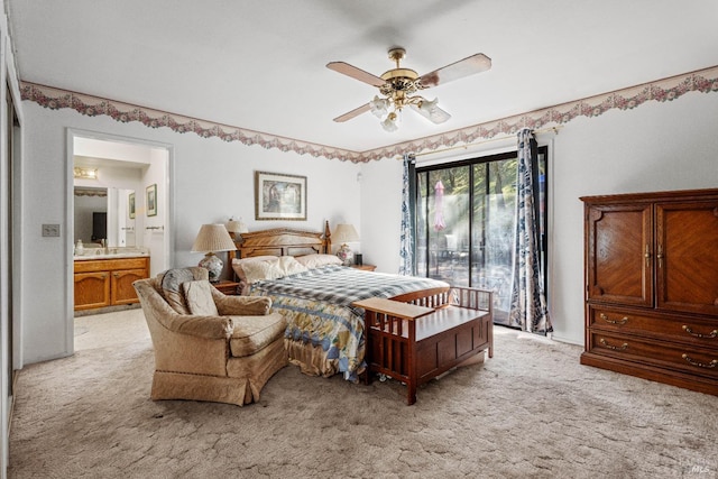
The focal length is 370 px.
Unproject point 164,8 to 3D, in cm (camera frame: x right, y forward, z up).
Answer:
(-124, 233, 147)

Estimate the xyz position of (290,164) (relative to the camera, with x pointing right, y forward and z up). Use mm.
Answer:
(-1032, 5480, 1124)

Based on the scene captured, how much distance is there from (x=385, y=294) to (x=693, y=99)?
329 centimetres

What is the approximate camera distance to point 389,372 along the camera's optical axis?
2.83m

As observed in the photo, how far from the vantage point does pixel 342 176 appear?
6180 mm

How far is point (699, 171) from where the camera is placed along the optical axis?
10.8 feet

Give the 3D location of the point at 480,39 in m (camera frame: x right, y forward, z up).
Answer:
(0.90, 2.71, 1.48)

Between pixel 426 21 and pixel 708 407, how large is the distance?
3.33 m

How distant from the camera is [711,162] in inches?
127

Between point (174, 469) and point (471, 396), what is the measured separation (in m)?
2.02

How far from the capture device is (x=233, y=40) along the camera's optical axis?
271 cm

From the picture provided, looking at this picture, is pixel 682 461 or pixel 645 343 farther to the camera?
pixel 645 343

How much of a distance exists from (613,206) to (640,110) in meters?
1.13

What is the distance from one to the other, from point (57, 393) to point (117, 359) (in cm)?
72

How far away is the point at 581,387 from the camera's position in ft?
9.63

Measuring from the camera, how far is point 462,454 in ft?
6.81

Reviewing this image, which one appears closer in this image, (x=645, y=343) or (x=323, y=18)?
(x=323, y=18)

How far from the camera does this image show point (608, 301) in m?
3.29

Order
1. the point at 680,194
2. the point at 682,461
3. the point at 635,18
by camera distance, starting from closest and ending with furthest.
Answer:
1. the point at 682,461
2. the point at 635,18
3. the point at 680,194

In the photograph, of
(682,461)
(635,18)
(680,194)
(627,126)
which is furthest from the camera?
(627,126)

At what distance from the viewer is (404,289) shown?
3.65 m

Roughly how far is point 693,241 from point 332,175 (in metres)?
4.53
